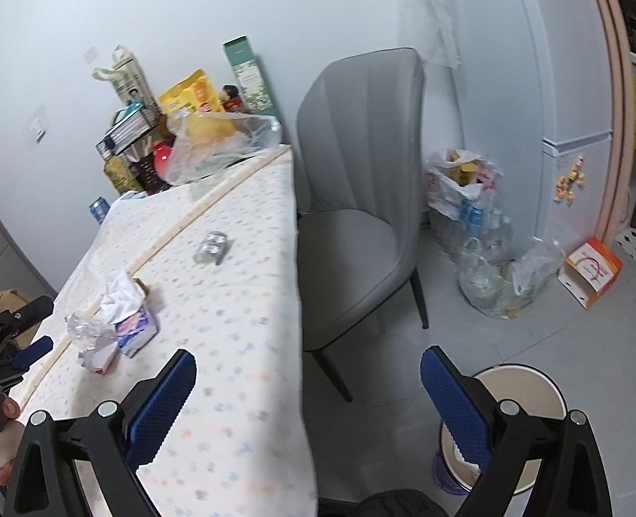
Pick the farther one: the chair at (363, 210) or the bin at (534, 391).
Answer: the chair
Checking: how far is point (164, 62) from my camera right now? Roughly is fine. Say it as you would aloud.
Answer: seventy-seven centimetres
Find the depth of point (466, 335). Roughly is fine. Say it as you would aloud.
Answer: eighty-nine centimetres
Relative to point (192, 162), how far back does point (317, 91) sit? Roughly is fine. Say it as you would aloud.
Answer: twenty-seven centimetres
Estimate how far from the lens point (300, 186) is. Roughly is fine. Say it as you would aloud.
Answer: one hundred nine centimetres
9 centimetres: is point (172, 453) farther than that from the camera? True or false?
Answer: true
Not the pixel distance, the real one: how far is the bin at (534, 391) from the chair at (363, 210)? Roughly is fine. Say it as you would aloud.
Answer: sixty-eight centimetres
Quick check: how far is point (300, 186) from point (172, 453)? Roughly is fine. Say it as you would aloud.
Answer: one hundred two centimetres
